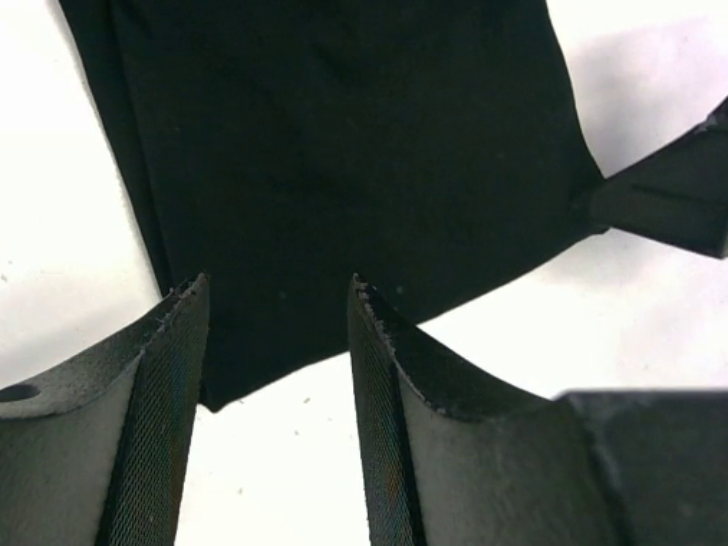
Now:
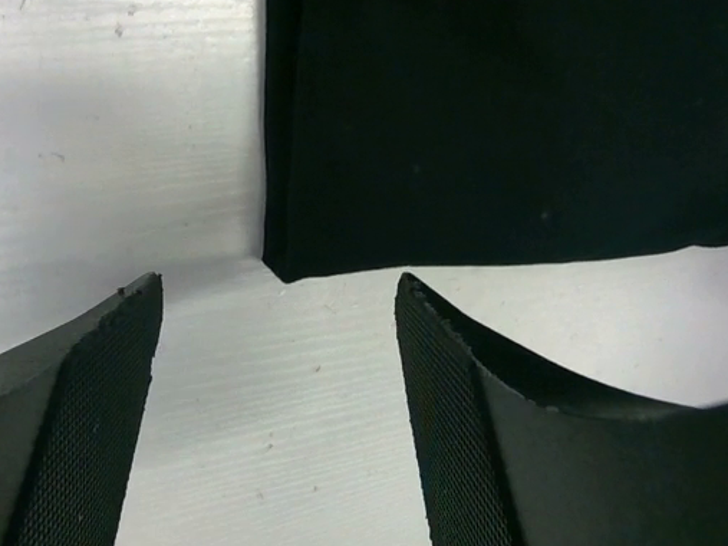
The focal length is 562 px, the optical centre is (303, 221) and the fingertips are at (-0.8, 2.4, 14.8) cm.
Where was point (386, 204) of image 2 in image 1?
[268, 328]
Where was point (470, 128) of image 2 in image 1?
[311, 249]
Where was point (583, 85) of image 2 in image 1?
[389, 186]
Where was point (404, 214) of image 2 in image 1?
[284, 331]
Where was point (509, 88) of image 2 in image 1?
[329, 211]
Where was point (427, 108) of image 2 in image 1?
[271, 248]
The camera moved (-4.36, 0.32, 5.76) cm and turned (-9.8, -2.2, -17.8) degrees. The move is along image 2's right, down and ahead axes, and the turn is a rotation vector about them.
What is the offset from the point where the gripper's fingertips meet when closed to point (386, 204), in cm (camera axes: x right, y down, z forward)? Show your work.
In image 1: (268, 328)
Lens distortion: small
Without the rotation = (268, 328) rotated by (9.8, 2.2, 17.8) degrees = (274, 220)
Disparity in x = 274 - 386 = -112 px
Pixels from centre = 274 - 303 = -29 px
Depth = (focal length × move right - pixels from centre × move ahead) / disparity = (562 × (-4.36) - (-29) × 5.76) / (-112) = (-2450.32 - (-167.04)) / (-112) = -2283.28 / (-112) = 20.4 cm
Right of the camera = (x - centre x) × depth / focal length = (386 - 303) × 20.4 / 562 = 3.0 cm
Down from the camera = (y - centre y) × depth / focal length = (204 - 221) × 20.4 / 562 = -0.6 cm
From the fingertips = (right, down, depth) - fingertips = (3.0, -0.6, 20.4) - (-0.8, 2.4, 14.8) = (3.8, -3.0, 5.6) cm
Would the fingertips close on that exact spot? no
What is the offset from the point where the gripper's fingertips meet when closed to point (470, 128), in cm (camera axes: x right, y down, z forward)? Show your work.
In image 1: (311, 249)
Lens distortion: small
Without the rotation = (311, 249) rotated by (9.8, 2.2, 17.8) degrees = (338, 159)
Disparity in x = 338 - 470 = -132 px
Pixels from centre = 338 - 303 = 35 px
Depth = (focal length × move right - pixels from centre × move ahead) / disparity = (562 × (-4.36) - 35 × 5.76) / (-132) = (-2450.32 - 201.6) / (-132) = -2651.92 / (-132) = 20.1 cm
Right of the camera = (x - centre x) × depth / focal length = (470 - 303) × 20.1 / 562 = 6.0 cm
Down from the camera = (y - centre y) × depth / focal length = (128 - 221) × 20.1 / 562 = -3.3 cm
From the fingertips = (right, down, depth) - fingertips = (6.0, -3.3, 20.1) - (-0.8, 2.4, 14.8) = (6.8, -5.7, 5.3) cm
Would the fingertips close on that exact spot? no
